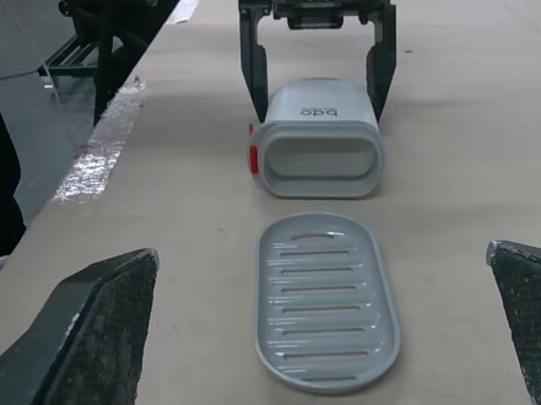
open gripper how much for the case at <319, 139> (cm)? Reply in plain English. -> My estimate is 6.6 cm.
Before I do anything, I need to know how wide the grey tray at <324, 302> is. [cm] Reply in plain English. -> Around 5.6 cm across.
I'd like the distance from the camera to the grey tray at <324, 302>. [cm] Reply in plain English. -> 19.7 cm from the camera.
